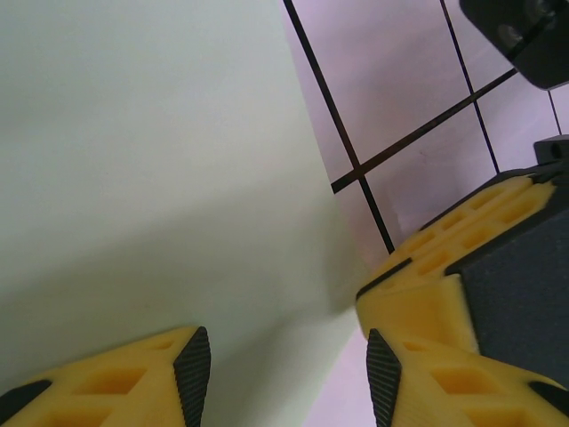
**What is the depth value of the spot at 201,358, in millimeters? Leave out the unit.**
88

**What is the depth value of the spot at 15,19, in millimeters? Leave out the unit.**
79

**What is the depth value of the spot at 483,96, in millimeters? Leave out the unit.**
192

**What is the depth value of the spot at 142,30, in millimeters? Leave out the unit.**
94

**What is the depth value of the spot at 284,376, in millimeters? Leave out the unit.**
111

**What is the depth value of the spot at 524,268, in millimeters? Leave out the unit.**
77

